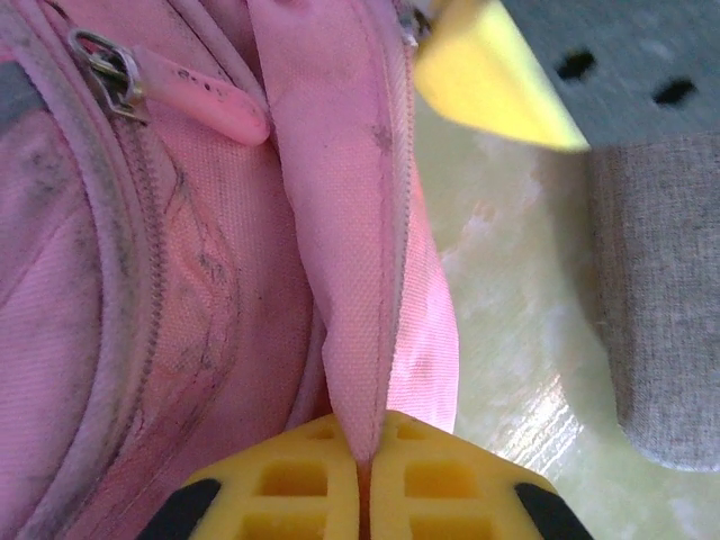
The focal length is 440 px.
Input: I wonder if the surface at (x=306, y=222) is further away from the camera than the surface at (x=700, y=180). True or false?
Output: False.
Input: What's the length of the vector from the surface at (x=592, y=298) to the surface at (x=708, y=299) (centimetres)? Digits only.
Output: 4.1
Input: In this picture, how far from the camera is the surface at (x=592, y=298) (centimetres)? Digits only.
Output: 18.6
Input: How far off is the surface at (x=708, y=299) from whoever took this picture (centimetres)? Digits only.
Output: 15.3
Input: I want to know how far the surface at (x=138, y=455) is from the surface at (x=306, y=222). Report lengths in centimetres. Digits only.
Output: 5.4
